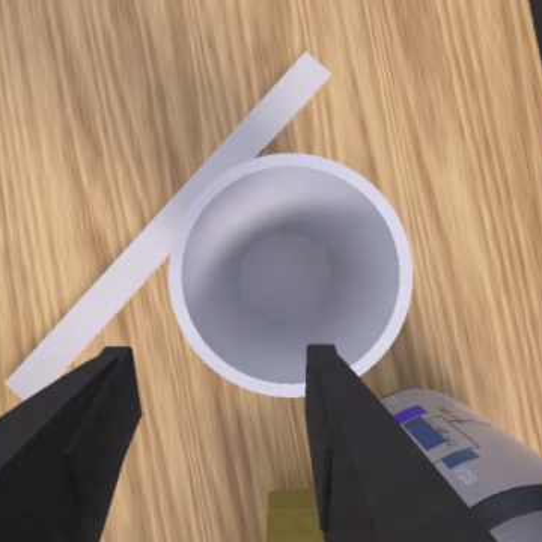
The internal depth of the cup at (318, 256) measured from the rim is 8.2 cm.
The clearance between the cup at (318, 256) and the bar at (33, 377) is 2.5 cm.
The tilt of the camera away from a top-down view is 2 deg.
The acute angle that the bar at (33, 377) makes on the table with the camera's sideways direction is 48 deg.
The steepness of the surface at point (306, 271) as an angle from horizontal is 0 deg.
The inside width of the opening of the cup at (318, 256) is 7.0 cm.
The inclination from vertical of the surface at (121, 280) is 90 deg.
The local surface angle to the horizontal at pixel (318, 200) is 84 deg.
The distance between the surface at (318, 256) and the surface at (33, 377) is 16.2 cm.
